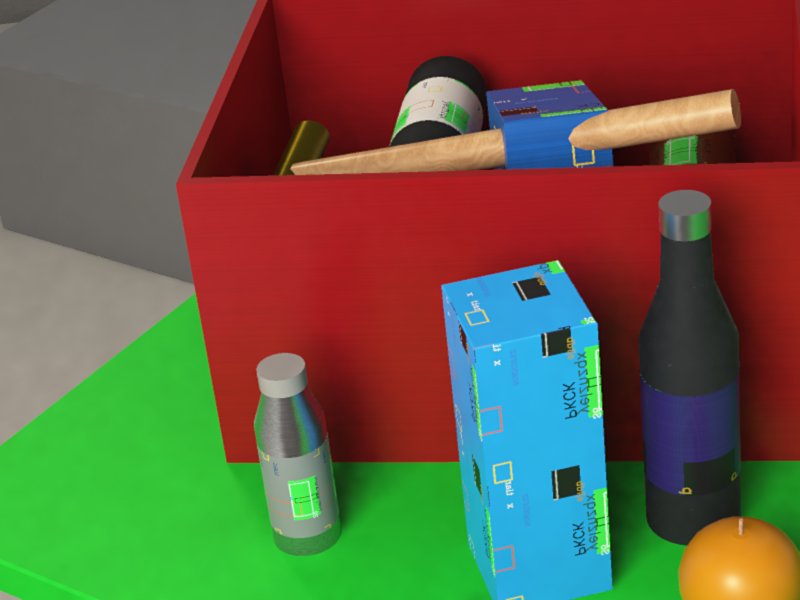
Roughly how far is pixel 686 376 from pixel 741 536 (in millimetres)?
100

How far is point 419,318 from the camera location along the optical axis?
1.295 metres

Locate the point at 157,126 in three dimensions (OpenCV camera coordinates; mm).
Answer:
(-343, -245, 2839)

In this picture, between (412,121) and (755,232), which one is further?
(412,121)

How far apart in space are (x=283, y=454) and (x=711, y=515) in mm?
268

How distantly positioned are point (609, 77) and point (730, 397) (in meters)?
0.378

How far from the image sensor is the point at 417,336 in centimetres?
130.3

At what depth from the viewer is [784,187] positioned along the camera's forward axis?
121.0cm

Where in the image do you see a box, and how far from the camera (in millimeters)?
[530,433], 1154 millimeters

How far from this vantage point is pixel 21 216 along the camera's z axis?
312.8 centimetres

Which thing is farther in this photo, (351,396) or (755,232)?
(351,396)

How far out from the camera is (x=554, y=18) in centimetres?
148.7

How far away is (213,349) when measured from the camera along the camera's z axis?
4.361 feet

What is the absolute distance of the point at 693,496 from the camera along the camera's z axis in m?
1.236

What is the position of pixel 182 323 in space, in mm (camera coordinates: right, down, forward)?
(-167, 18, 1538)

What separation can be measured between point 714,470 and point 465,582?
169 millimetres

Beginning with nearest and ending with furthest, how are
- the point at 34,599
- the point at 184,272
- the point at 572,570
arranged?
1. the point at 572,570
2. the point at 34,599
3. the point at 184,272

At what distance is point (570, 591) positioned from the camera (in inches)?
48.12
